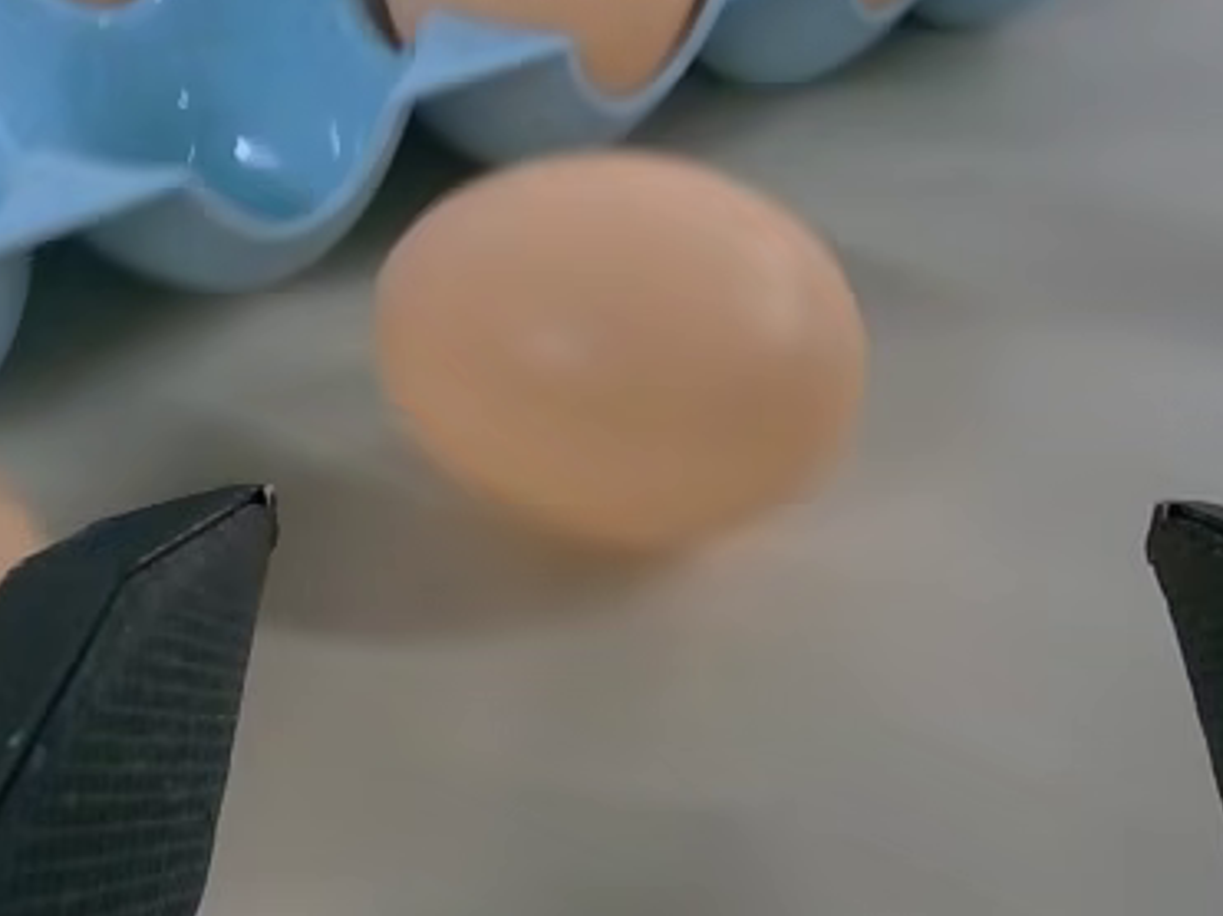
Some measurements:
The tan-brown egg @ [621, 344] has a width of 5.2cm.
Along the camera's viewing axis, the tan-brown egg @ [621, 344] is 13.0cm out.
